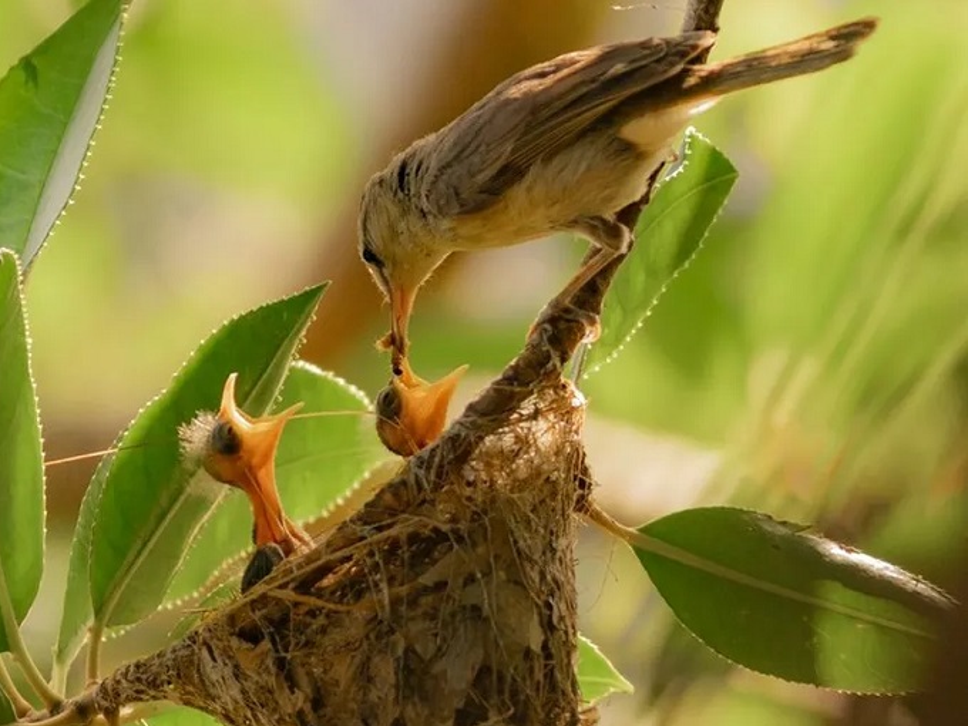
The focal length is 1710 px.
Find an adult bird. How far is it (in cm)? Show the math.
Position in the image: (555, 155)
Edges: (363, 258), (871, 19)
Span in pixels = sqrt((871 - 363)^2 + (258 - 19)^2) = 561 px
Real span: about 9.9 cm
Distance = focal length * real span / span in pixels = 1710 * 9.9 / 561 = 30.2 cm
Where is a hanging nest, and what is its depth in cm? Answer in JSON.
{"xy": [413, 635], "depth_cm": 27.1}
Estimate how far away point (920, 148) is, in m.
0.372
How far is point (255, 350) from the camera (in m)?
0.304
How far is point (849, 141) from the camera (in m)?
0.379
